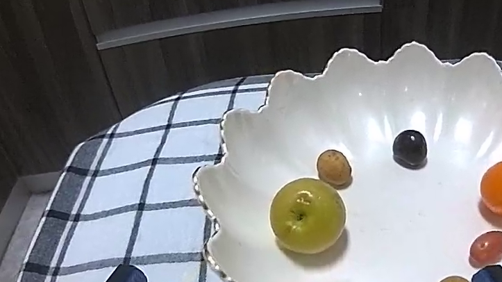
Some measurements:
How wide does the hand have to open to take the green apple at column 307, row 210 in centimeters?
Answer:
4.6 centimeters
